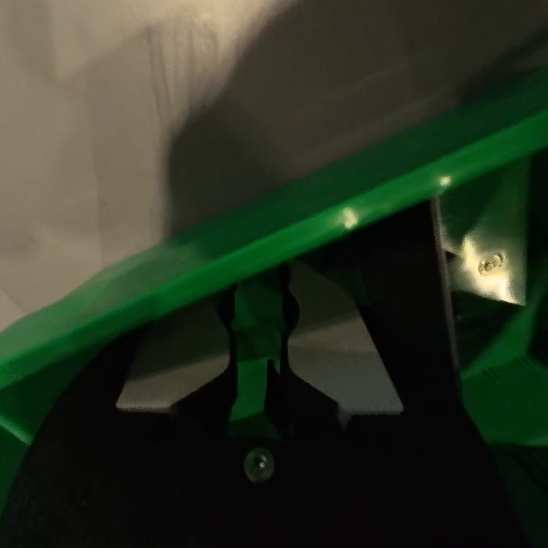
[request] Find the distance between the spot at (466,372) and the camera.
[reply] About 20.0 cm.
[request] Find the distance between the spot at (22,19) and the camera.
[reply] About 9.7 cm.
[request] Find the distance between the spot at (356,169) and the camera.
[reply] About 6.8 cm.
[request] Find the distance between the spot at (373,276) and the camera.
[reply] About 13.2 cm.
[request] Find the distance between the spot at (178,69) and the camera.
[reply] About 11.1 cm.
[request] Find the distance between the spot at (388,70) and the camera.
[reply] About 12.3 cm.
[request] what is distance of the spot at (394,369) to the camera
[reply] Approximately 7.4 cm.
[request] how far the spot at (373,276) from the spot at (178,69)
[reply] roughly 12.5 cm
